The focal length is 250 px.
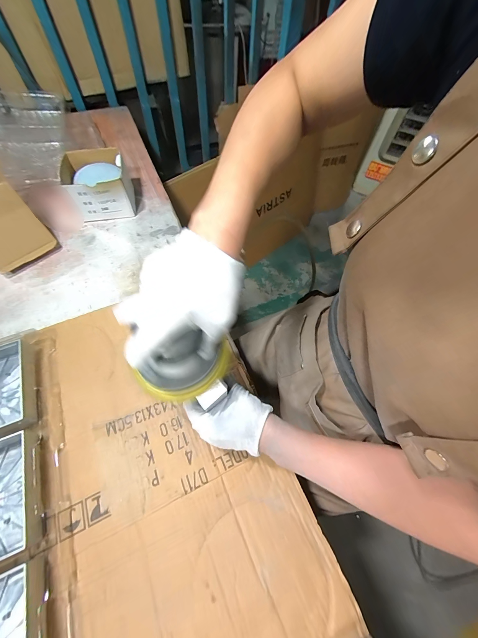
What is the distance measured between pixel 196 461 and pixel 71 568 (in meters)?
0.183

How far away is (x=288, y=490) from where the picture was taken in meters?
0.356

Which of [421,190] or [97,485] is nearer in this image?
[421,190]

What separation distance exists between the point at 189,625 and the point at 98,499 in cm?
17.9

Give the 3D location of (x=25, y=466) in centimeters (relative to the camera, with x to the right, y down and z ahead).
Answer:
(-29.6, 20.5, 34.6)

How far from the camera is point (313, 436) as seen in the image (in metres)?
0.288

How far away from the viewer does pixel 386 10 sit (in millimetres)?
177

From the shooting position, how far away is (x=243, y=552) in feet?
1.060

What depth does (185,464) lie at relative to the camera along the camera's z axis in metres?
0.363

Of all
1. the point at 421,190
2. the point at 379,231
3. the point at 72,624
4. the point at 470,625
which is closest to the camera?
the point at 421,190

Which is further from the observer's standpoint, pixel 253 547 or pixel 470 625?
pixel 470 625

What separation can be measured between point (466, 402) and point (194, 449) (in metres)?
0.336

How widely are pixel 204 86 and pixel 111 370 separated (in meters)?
1.204

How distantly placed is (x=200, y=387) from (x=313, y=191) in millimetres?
1766

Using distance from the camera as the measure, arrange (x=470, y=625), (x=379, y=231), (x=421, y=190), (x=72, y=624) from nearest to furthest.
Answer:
1. (x=421, y=190)
2. (x=379, y=231)
3. (x=72, y=624)
4. (x=470, y=625)

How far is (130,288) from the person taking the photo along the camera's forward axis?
53.2 cm

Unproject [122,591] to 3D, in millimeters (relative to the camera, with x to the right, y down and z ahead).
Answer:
(-139, 326, 299)

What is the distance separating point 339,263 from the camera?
1.573 metres

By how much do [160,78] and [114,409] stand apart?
1384mm

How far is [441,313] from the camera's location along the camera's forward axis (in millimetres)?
148

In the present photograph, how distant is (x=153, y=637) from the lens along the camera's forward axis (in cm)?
27.9

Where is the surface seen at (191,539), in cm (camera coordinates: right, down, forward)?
(-6.2, 28.8, 32.6)

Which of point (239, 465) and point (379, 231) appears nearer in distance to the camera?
point (379, 231)
